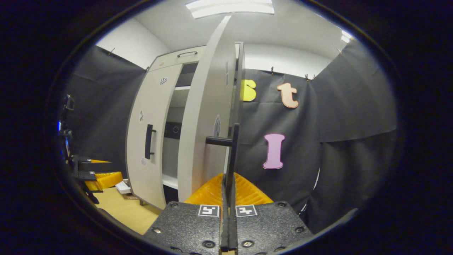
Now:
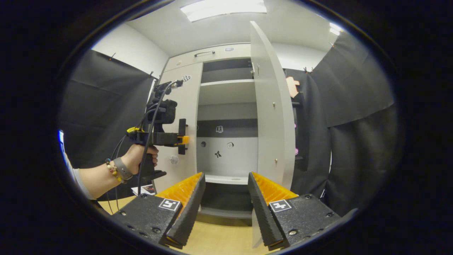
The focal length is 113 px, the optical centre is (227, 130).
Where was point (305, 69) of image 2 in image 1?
[306, 76]
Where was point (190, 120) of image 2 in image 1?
[158, 126]
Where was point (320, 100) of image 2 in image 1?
[317, 111]
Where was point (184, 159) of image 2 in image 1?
[151, 161]
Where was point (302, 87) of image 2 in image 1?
[299, 95]
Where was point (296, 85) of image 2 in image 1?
[293, 93]
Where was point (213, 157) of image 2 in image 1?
hidden
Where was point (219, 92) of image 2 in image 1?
hidden
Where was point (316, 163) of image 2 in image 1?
[301, 178]
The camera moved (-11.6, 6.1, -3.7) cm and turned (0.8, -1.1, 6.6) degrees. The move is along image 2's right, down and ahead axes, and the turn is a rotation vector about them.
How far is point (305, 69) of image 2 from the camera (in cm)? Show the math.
Match in image 1: (306, 76)
Lens distortion: too large to triangulate
Estimated depth ≈ 87.1 cm
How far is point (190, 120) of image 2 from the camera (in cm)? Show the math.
Match in image 1: (158, 126)
Lens distortion: too large to triangulate
Estimated depth ≈ 42.4 cm
